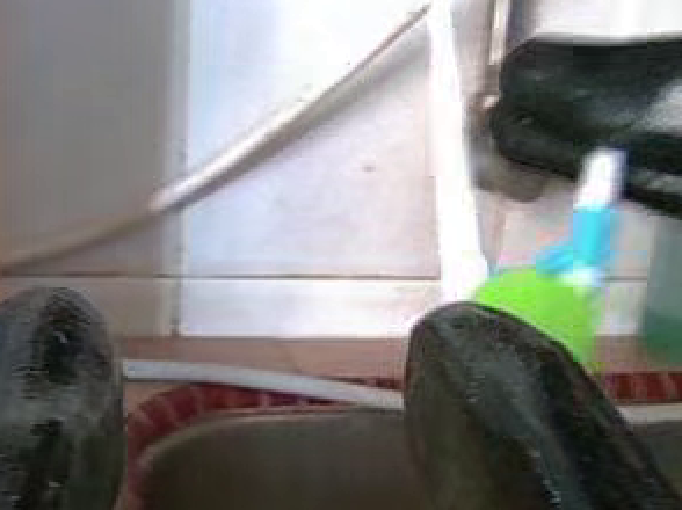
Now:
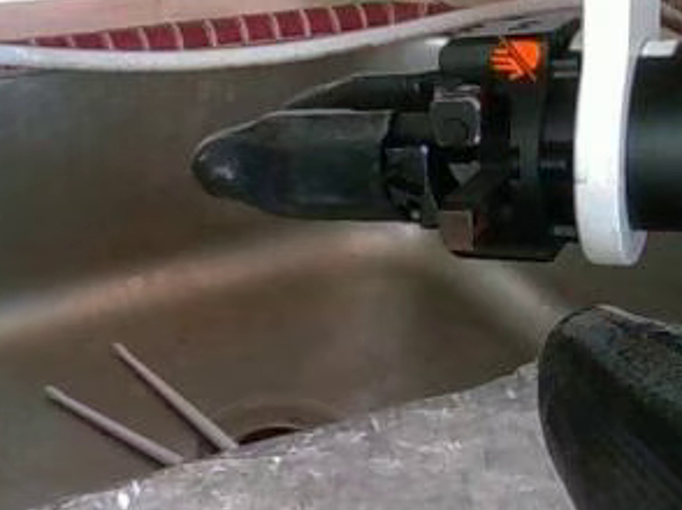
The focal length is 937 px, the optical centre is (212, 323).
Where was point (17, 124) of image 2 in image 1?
[346, 456]
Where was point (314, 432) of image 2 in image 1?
out of view
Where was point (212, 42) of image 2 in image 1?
hidden
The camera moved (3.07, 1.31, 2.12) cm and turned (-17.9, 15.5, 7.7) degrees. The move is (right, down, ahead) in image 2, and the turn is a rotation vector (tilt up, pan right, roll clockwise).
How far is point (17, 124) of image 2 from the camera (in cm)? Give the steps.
Same point in image 1: (346, 456)
Lens distortion: small
With the camera's turn undone = (346, 456) rotated by (17.9, -15.5, -7.7) degrees = (86, 158)
Shift in x = 86 − 17 = 69 px
Pixels from centre = 86 − 212 = -126 px
Depth = (focal length × move right − pixels from centre × move ahead) / shift = (937 × 3.07 − (-126) × 2.12) / 69 = (2876.59 − (-267.12)) / 69 = 3143.71 / 69 = 45.6 cm
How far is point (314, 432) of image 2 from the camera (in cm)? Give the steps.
Same point in image 1: out of view, so can't triangulate
Depth by eye ≈ 19.9 cm
